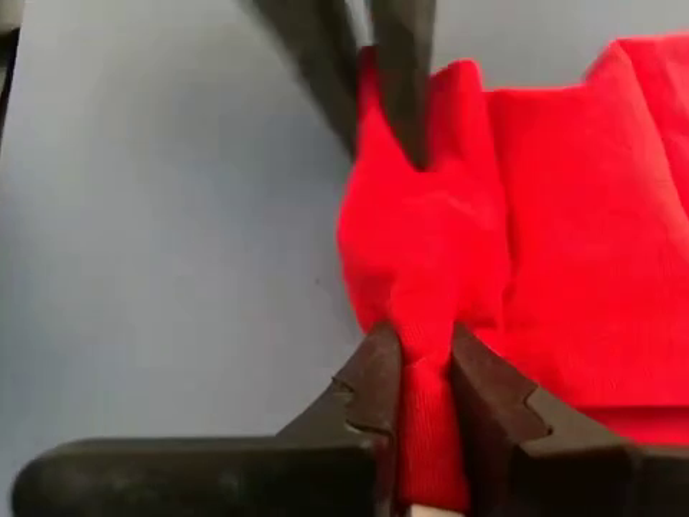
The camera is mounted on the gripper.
The cloth at 610,230 — how much sideways and how much up or down to line up?
50 mm to the right and 20 mm up

remaining TCP advance to the cloth at 610,230?
22 mm

